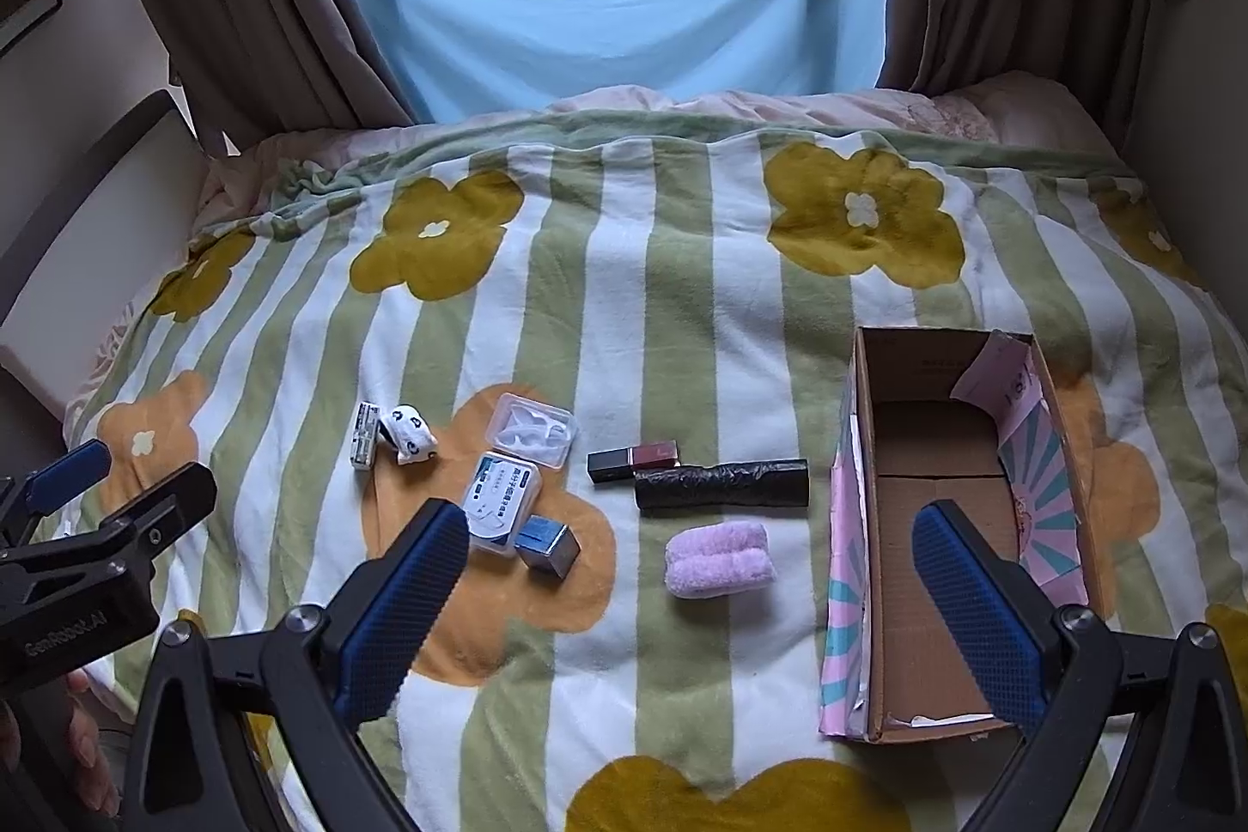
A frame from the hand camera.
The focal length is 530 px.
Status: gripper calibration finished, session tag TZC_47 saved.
Find the real distance, not the image one, between the open cardboard box at <914, 614> and the blanket at <651, 302>. (in inches)
14.7 inches
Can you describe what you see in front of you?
Several small items, including a fluffy pink roll, a black roll, a lipstick-like tube and some little boxes and cases, are spread out on a striped, flowered blanket. An open cardboard box stands to their right, and black gripper jaws with blue pads reach in from the bottom. Behind it all, dark curtains frame a light blue cloth.
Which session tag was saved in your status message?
The saved session tag is TZC_47.
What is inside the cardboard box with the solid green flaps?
Its flaps are pink and teal, and it looks empty.
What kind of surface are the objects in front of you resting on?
They are on a bed covered with a green and white striped blanket with large flowers.
depth check: the blanket at <651, 302> vs the pink fluffy roll at <719, 559>, which is farther
The farther one is the blanket.
